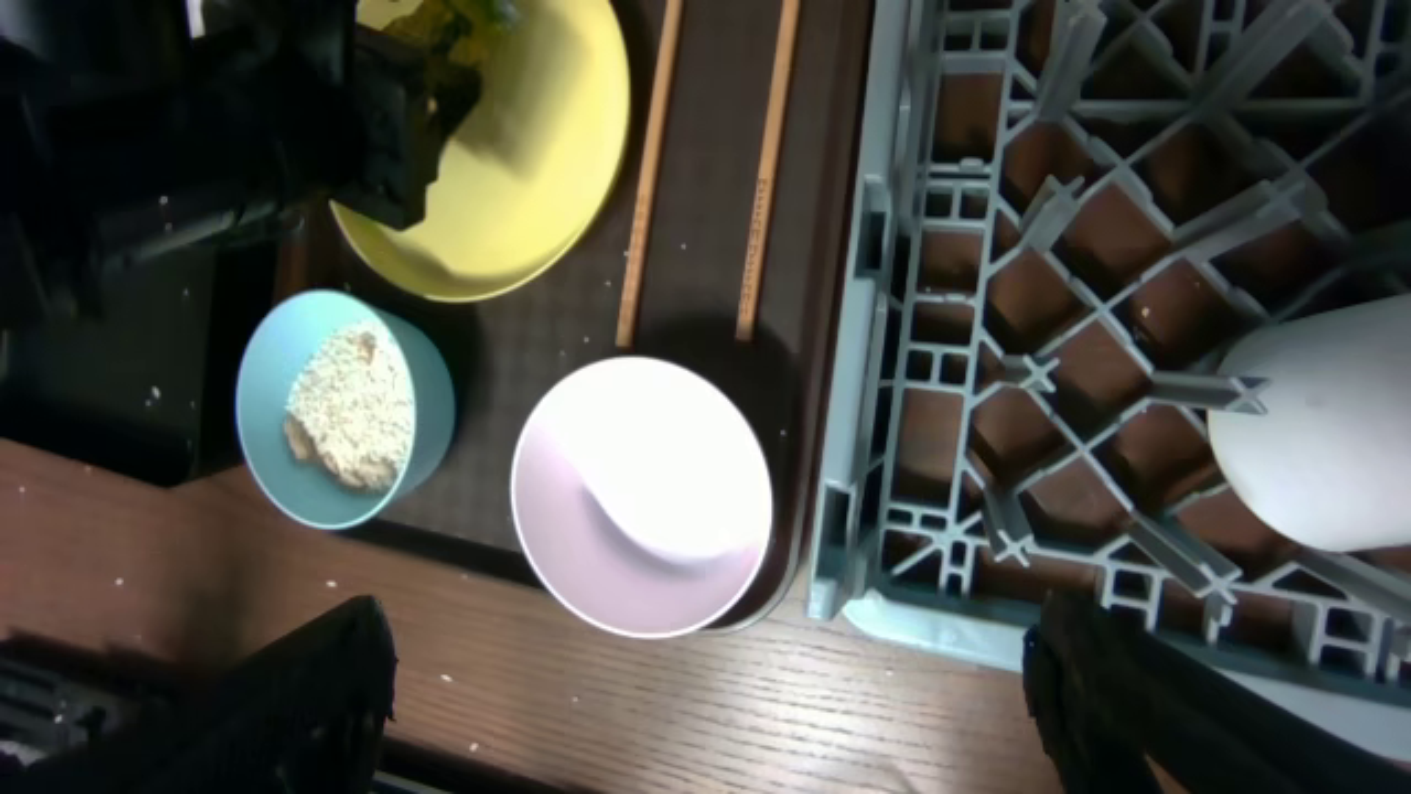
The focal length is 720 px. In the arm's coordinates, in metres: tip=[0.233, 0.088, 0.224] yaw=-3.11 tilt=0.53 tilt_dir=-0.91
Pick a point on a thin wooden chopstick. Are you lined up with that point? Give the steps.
Thin wooden chopstick: pixel (658, 111)
Where the gripper would land: (845, 500)
Error right in the image ≈ -0.101 m
Error up in the image ≈ 0.167 m
Image right, in the arm's axes = (cos(yaw), sin(yaw)) = (cos(-3.11), sin(-3.11)) = (-1.000, -0.032)
Image up, in the arm's axes = (-sin(yaw), cos(yaw)) = (0.032, -1.000)
Move = error right × image right + error up × image up = -0.101 × (-1.000, -0.032) + 0.167 × (0.032, -1.000) = (0.106, -0.164) m
Target = tip + move = (0.233, 0.088) + (0.106, -0.164) = (0.339, -0.076) m
Length of the move = √(0.106² + (-0.164)²) = 0.195 m
Lined up (within 0.02 m)? 0.195 ≥ 0.02, so no
